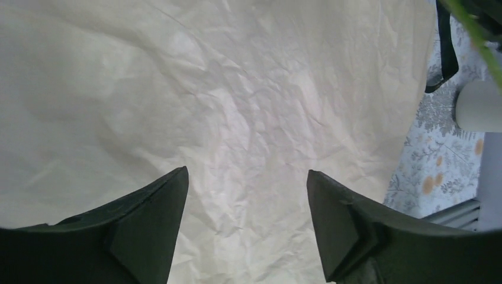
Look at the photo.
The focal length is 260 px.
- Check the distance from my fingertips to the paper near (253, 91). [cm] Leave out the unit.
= 14.1
